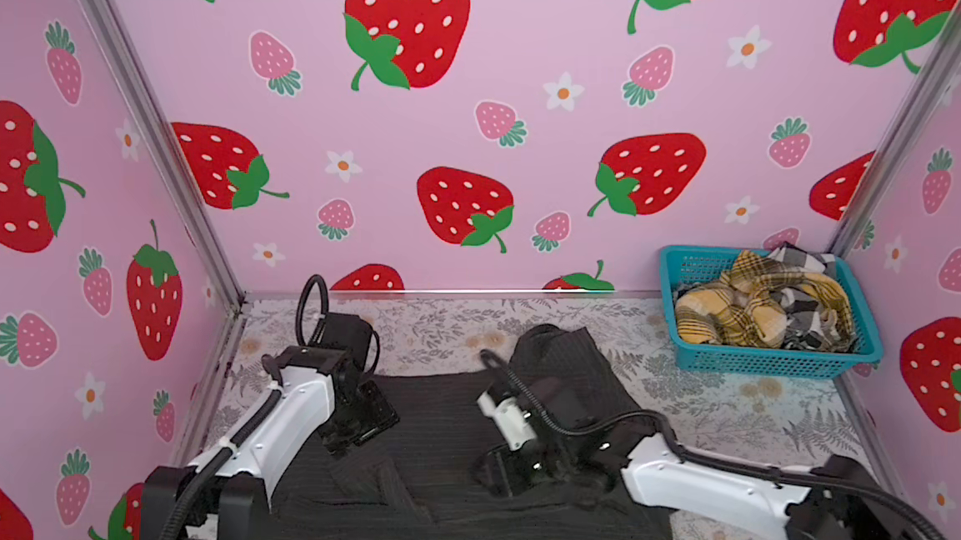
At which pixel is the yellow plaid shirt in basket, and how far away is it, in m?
(742, 311), 1.071 m
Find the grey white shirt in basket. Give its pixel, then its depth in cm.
(810, 322), 100.4 cm
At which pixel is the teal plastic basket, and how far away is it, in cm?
(682, 265), 119.7 cm
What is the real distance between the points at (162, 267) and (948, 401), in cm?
125.5
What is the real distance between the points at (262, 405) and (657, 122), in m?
0.77
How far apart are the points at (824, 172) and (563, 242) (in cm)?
46.9
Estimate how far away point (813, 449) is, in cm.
101.6
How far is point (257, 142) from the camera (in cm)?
101.5
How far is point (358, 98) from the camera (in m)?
0.95
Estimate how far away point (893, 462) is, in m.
1.05
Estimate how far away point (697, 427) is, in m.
1.04
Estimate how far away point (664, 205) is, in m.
1.12
